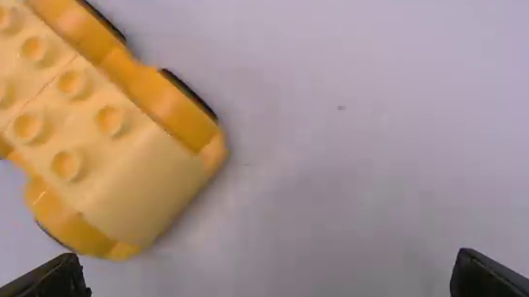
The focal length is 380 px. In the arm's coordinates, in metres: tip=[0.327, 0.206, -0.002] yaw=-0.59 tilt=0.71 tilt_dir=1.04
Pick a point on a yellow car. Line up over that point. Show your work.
Yellow car: at (82, 120)
Spot straight below the gripper: (274, 261)
Offset right in the picture ≈ -0.051 m
Offset up in the picture ≈ 0.040 m
Picture right, in the arm's axes = (cos(yaw), sin(yaw)) = (cos(-0.59), sin(-0.59)) = (0.831, -0.556)
Picture up, in the arm's axes = (-sin(yaw), cos(yaw)) = (0.556, 0.831)
Move = offset right * picture right + offset up * picture up = -0.051 * (0.831, -0.556) + 0.040 * (0.556, 0.831) = (-0.020, 0.062) m
New position = tip + move = (0.327, 0.206) + (-0.020, 0.062) = (0.307, 0.268) m
Length of the move = sqrt((-0.020)^2 + 0.062^2) = 0.065 m
Lined up before moving (within 0.02 m)? 0.065 >= 0.02, so no
